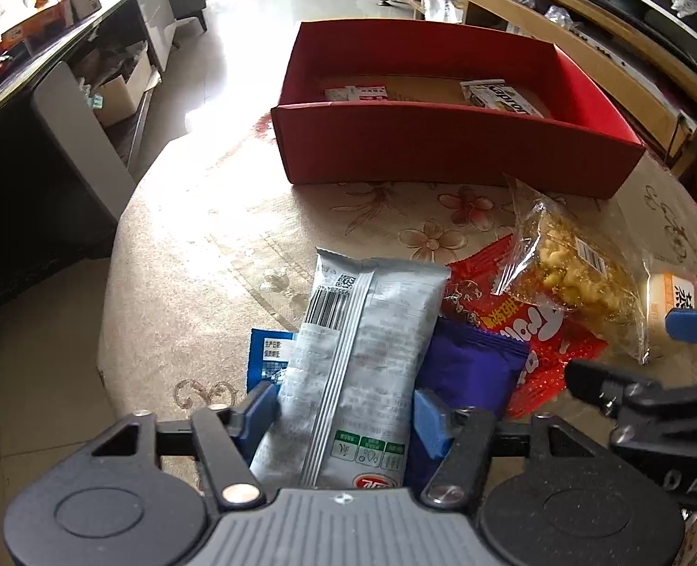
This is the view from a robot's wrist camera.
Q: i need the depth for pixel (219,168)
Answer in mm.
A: Its depth is about 254 mm.
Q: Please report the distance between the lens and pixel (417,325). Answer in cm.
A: That's 15.2 cm.
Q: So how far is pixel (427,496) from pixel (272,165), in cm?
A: I'd say 24.6 cm.
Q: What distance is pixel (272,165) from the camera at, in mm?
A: Approximately 253 mm.
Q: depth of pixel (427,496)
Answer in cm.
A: That's 5.8 cm.
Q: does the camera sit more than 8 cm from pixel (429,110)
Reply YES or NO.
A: YES.
